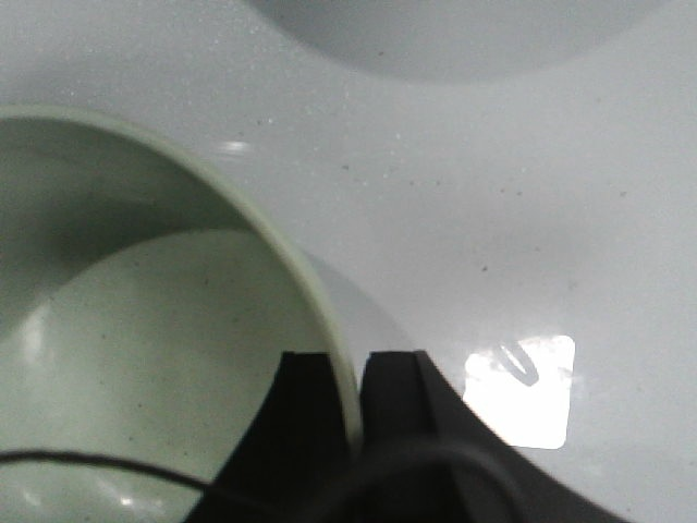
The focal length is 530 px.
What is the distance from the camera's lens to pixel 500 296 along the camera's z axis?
16.0 centimetres

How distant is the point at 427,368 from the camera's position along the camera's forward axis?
10.5cm

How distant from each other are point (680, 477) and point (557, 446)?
0.122ft

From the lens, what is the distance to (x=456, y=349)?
0.16m

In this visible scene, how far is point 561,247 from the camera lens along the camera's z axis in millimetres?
156

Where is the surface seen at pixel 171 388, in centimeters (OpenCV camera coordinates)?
(-5.1, 4.1, 15.9)

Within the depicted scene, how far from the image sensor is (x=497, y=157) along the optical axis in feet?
0.51

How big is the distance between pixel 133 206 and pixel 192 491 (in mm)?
83

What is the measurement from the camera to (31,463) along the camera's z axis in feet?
0.50

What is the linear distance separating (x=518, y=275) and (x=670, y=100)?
0.205 ft

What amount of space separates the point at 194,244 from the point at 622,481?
14.6cm

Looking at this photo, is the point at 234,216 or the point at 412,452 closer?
the point at 412,452

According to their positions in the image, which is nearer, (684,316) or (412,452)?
(412,452)

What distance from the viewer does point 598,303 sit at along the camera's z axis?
6.19 inches

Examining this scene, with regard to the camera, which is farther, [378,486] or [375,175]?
[375,175]

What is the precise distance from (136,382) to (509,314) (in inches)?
4.42

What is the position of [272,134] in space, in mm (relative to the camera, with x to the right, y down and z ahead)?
(-21, -34, 160)

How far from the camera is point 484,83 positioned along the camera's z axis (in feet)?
0.50

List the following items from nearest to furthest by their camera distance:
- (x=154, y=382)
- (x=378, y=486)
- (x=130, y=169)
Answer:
(x=378, y=486) → (x=130, y=169) → (x=154, y=382)

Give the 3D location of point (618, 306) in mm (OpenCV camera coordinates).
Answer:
(79, 17, 157)

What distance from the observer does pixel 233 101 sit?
0.523 feet

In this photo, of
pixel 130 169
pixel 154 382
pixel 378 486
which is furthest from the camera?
pixel 154 382

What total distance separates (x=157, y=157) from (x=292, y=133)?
40 millimetres
